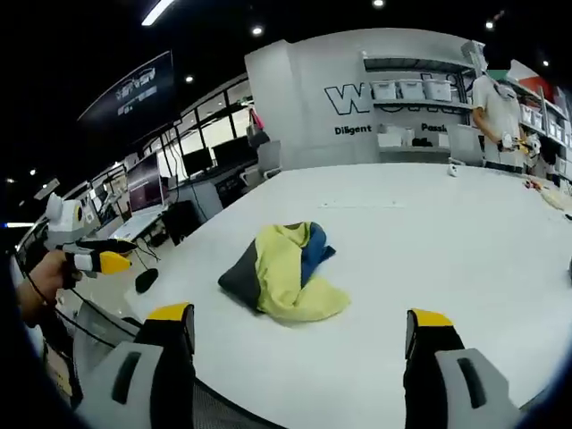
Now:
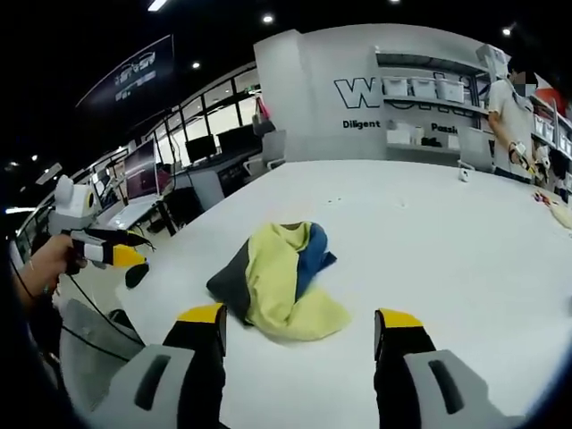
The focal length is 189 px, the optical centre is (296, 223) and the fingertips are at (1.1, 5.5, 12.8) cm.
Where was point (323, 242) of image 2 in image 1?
[323, 238]
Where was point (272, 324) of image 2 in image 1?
[282, 308]
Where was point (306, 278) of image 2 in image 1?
[309, 268]
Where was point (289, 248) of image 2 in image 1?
[292, 244]
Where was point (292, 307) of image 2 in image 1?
[298, 293]
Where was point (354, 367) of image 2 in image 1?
[357, 343]
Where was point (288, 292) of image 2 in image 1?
[294, 281]
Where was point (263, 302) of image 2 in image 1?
[272, 290]
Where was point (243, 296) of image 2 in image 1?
[253, 287]
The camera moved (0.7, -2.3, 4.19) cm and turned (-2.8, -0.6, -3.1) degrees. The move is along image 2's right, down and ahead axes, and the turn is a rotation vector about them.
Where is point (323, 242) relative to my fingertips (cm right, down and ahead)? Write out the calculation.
Match in image 1: (323, 238)
Lens distortion: small
Without the rotation = (323, 238) rotated by (2.8, 0.6, 3.1) degrees = (324, 230)
Disparity in y = 230 - 242 = -12 px
Pixels from centre = 230 - 223 = 7 px
Depth = (focal length * move down - pixels from centre * move ahead) / disparity = (189 * (-2.3) - 7 * 4.19) / (-12) = (-434.7 - 29.33) / (-12) = -464.03 / (-12) = 38.7 cm
Right of the camera: about 5.7 cm
Down from the camera: about 3.9 cm
From the fingertips = (right, down, depth) - fingertips = (5.7, 3.9, 38.7) - (1.1, 5.5, 12.8) = (4.6, -1.6, 25.9) cm
If I closed now, would that point be between the fingertips? no
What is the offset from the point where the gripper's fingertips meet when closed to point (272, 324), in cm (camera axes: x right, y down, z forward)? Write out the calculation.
Match in image 1: (282, 308)
Lens distortion: too large to triangulate
Depth by eye: about 22.0 cm
Right of the camera: about -3.2 cm
Down from the camera: about 13.2 cm
From the fingertips = (right, down, depth) - fingertips = (-3.2, 13.2, 22.0) - (1.1, 5.5, 12.8) = (-4.3, 7.7, 9.2) cm
If I closed now, would that point be between the fingertips? no
